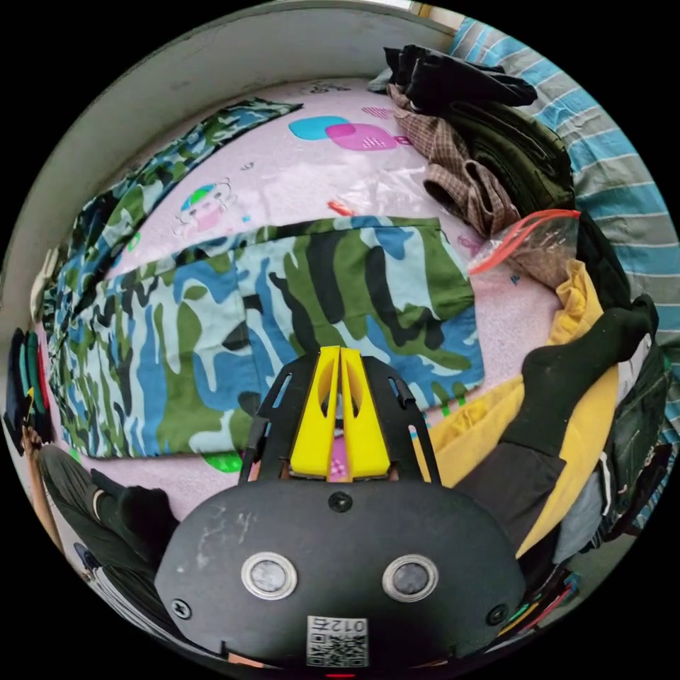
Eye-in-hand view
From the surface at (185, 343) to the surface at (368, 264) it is 0.277 m.
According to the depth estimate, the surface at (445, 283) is 0.251 m from the camera.
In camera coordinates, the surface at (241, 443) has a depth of 0.209 m.
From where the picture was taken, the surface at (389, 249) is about 0.257 m away.
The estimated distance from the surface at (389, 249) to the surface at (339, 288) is 0.095 m.
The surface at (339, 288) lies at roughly 0.247 m from the camera.
